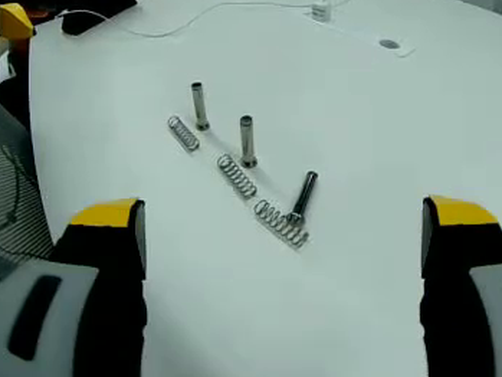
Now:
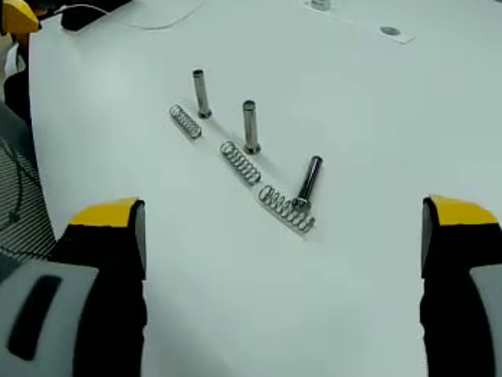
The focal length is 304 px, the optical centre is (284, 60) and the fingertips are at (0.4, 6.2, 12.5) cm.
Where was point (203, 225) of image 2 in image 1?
[199, 236]
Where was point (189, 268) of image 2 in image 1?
[187, 275]
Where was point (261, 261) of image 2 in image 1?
[255, 273]
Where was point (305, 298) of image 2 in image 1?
[298, 310]
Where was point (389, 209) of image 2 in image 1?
[384, 223]
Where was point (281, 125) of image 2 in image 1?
[278, 138]
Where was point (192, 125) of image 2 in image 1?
[189, 137]
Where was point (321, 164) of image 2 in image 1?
[317, 179]
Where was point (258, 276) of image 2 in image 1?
[252, 288]
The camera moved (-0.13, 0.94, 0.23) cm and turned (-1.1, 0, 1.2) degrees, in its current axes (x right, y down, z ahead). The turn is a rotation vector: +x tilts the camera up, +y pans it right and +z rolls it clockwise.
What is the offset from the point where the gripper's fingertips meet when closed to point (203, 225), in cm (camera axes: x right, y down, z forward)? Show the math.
Same point in image 1: (199, 236)
Lens distortion: too large to triangulate
Depth by eye ≈ 21.5 cm
Right of the camera ≈ -6.6 cm
Down from the camera ≈ 13.5 cm
From the fingertips = (right, down, depth) - fingertips = (-6.6, 13.5, 21.5) - (0.4, 6.2, 12.5) = (-7.0, 7.3, 9.0) cm
Would the fingertips close on that exact spot? no
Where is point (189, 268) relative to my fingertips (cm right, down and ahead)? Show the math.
Same point in image 1: (187, 275)
Lens distortion: too large to triangulate
Depth by eye ≈ 17.9 cm
Right of the camera ≈ -7.1 cm
Down from the camera ≈ 15.5 cm
From the fingertips = (right, down, depth) - fingertips = (-7.1, 15.5, 17.9) - (0.4, 6.2, 12.5) = (-7.5, 9.3, 5.4) cm
Would the fingertips close on that exact spot? no
